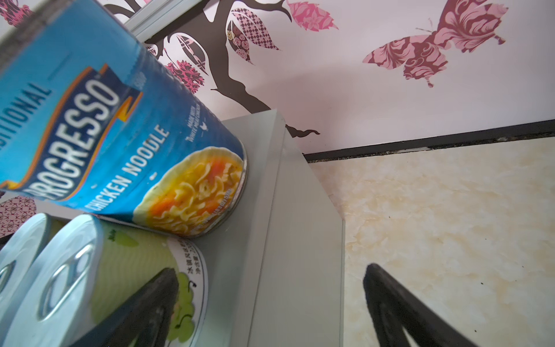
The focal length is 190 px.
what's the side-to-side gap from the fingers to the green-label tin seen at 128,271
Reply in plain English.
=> About 6.0 cm left.
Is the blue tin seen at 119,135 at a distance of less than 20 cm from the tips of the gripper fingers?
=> Yep.
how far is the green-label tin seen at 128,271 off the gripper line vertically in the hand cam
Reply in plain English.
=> I'd say 1.0 cm up.
